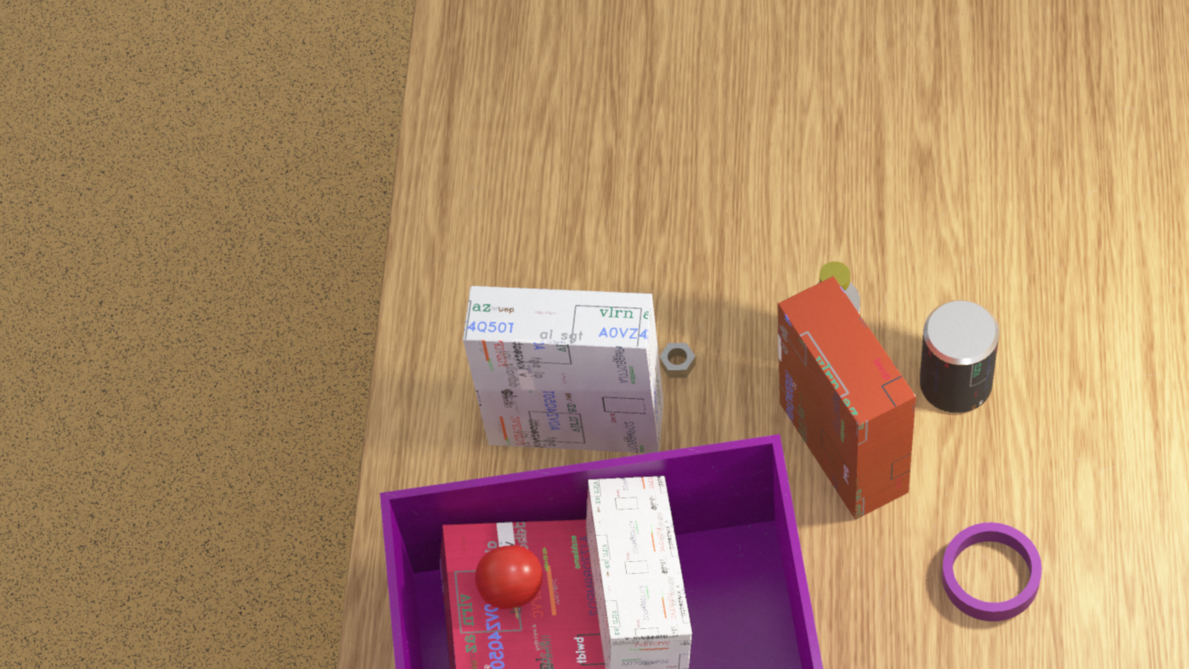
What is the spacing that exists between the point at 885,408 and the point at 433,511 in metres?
0.438

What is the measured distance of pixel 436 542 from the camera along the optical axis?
7.861ft

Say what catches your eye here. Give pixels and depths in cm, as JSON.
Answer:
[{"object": "can", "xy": [958, 356], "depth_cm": 240.5}, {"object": "box", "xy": [637, 575], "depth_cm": 222.7}]

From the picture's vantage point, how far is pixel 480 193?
267.6 centimetres

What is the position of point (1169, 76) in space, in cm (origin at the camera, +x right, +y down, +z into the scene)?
(62.7, -28.1, 268.3)

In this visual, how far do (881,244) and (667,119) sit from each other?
0.929 feet

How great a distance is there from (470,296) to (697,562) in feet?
1.153

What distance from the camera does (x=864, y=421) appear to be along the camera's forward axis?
227.3 centimetres

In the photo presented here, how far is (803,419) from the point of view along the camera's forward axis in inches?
96.62

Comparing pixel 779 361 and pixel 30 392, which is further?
pixel 30 392

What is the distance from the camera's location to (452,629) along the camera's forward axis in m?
2.276

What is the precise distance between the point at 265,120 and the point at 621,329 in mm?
1706

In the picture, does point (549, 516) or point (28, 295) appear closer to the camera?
point (549, 516)

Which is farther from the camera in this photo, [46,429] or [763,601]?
[46,429]

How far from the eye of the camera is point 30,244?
150.39 inches

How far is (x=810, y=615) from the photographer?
7.267 feet

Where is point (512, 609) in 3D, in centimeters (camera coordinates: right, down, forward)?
(-7.6, 25.6, 229.3)

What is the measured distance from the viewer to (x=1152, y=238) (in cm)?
258.3
